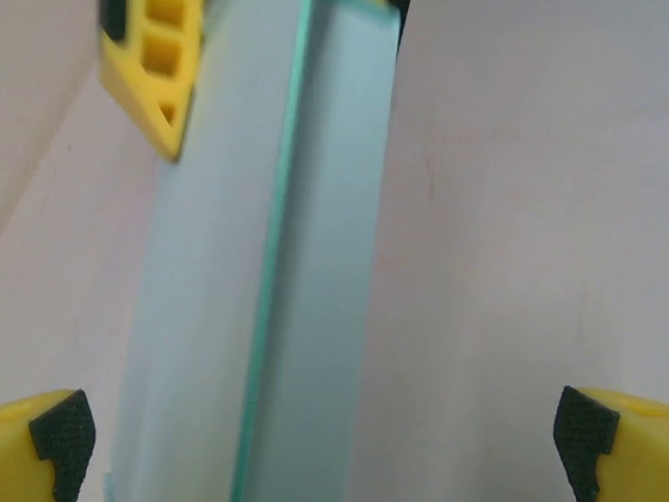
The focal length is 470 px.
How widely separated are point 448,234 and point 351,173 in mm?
135

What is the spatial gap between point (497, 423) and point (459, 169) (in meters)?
0.12

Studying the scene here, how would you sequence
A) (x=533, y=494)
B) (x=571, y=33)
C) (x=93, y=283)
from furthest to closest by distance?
(x=93, y=283)
(x=571, y=33)
(x=533, y=494)

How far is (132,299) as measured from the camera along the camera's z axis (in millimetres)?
325

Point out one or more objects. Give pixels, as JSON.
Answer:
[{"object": "box", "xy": [280, 252]}]

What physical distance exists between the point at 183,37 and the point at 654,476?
139 millimetres

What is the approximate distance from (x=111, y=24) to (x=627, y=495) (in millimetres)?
152

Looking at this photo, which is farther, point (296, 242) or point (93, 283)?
point (93, 283)

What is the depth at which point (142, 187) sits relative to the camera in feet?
1.25

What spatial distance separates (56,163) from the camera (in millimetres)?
495

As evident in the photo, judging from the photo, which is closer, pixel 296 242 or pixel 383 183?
pixel 296 242

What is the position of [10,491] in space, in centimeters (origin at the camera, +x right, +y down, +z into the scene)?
(-5.0, 3.7, 7.1)

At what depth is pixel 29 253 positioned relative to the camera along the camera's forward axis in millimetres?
442

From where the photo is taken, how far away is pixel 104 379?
0.31m

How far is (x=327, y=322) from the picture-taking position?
0.09m

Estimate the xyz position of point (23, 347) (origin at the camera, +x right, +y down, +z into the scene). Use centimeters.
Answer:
(-25.8, 8.0, 37.8)

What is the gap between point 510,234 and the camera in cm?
20.3

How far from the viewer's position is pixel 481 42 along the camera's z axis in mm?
254
